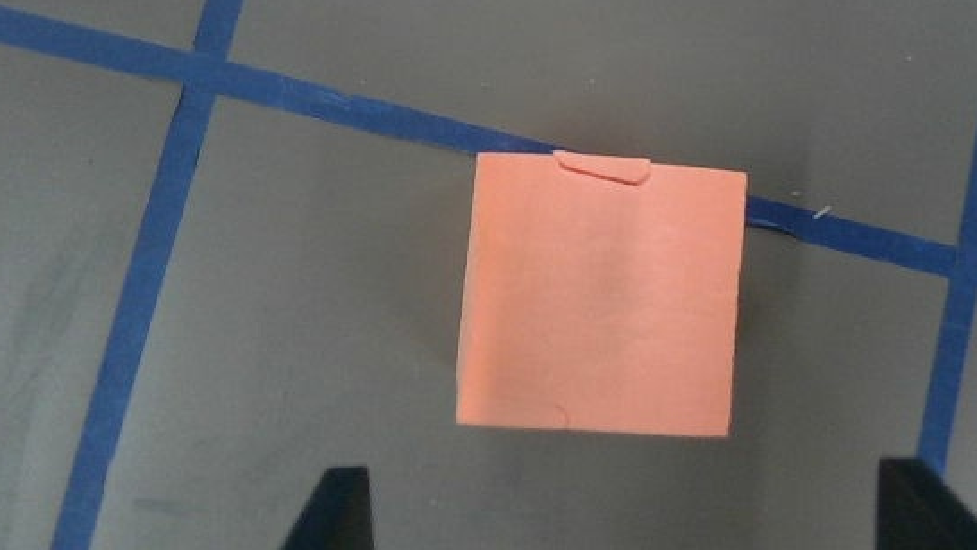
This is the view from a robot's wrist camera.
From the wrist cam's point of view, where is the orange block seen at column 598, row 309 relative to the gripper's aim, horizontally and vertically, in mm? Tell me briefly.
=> 3 mm to the left and 27 mm up, roughly.
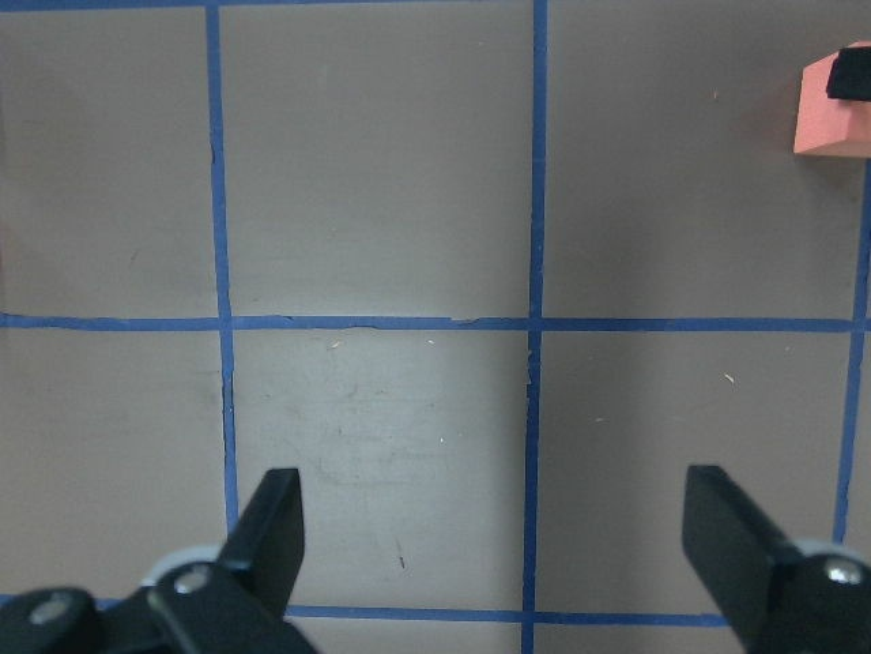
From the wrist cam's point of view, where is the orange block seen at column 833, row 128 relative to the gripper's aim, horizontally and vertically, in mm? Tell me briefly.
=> 237 mm to the right and 111 mm up, roughly.
